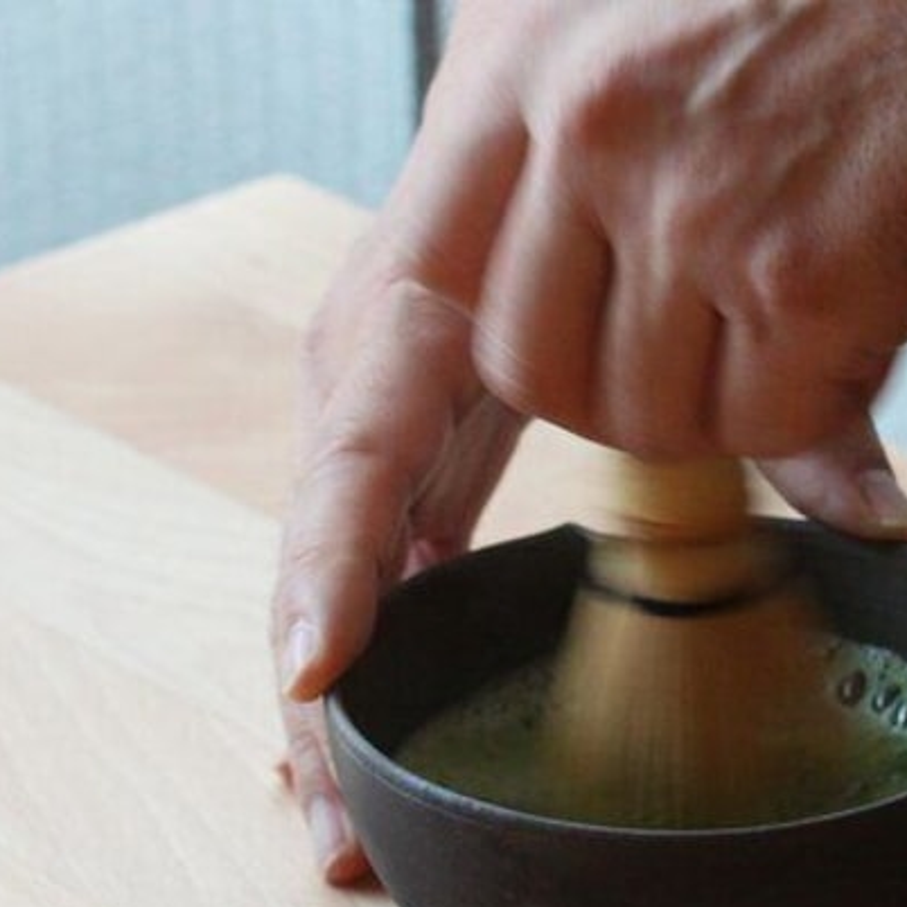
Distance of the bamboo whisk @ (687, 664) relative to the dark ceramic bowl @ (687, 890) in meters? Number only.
0.065
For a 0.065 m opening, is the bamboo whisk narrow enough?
Yes
